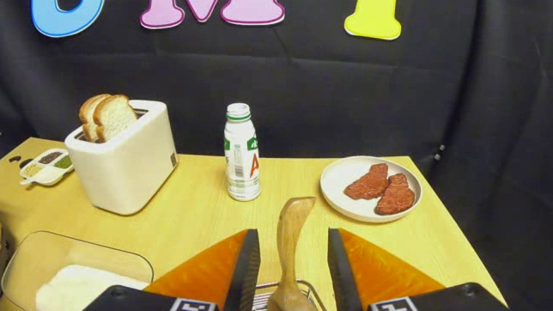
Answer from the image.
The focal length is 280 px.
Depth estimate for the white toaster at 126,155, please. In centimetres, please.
41.9 centimetres from the camera.
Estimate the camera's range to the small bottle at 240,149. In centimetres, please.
I'd estimate 46.2 centimetres.
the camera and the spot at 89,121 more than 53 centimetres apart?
Nope.
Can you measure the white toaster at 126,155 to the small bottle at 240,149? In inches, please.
Close to 7.8 inches.
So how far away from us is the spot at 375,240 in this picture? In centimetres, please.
It's 41.2 centimetres away.
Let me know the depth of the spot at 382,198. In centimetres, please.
About 47.3 centimetres from the camera.
